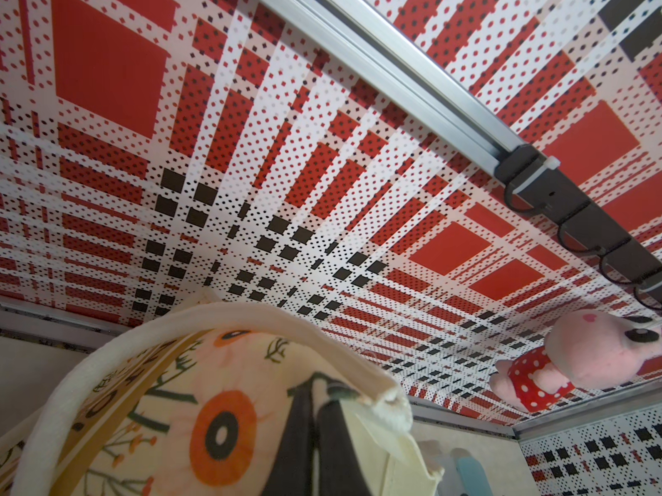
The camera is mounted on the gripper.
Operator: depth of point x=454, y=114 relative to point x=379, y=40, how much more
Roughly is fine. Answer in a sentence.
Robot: With point x=379, y=40 set to zero depth, point x=454, y=114 sits at 34 millimeters.
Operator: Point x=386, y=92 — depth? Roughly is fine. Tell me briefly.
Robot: The image puts point x=386, y=92 at a depth of 184 millimeters.
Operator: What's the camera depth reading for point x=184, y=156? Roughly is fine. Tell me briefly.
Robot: The range from the camera to point x=184, y=156 is 242 millimeters.
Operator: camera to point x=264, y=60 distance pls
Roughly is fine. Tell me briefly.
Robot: Point x=264, y=60 lies at roughly 196 millimeters from the camera.
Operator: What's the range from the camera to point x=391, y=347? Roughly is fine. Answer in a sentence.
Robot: In this image, the depth of point x=391, y=347 is roughly 545 millimeters.
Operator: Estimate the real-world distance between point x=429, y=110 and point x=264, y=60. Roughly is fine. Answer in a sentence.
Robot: The actual distance between point x=429, y=110 and point x=264, y=60 is close to 120 millimeters.
